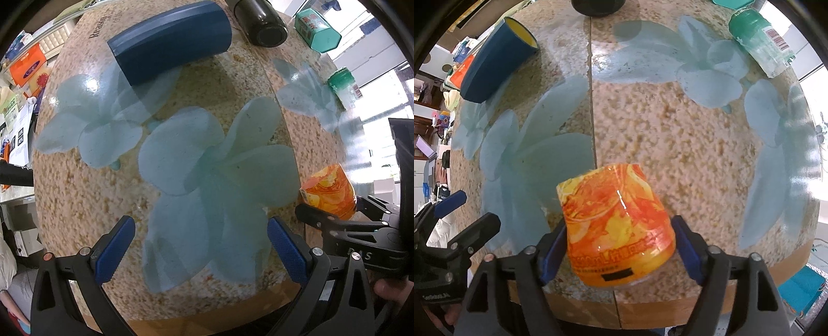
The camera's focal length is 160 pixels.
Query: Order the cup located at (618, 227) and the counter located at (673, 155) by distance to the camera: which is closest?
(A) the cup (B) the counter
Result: (A) the cup
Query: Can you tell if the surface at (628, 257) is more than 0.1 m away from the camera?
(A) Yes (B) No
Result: (B) No
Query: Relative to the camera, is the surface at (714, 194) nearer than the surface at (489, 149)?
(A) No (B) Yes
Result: (B) Yes
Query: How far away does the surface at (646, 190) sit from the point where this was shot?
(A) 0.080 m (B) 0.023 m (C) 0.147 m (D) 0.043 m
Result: (A) 0.080 m
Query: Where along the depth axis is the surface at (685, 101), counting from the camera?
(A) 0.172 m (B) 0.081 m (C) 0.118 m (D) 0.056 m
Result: (C) 0.118 m
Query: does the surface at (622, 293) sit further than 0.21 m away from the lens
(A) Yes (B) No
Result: (B) No
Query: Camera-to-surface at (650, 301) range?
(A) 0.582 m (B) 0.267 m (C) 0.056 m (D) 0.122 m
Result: (D) 0.122 m
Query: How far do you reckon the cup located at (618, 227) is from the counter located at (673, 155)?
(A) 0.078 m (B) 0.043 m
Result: (A) 0.078 m
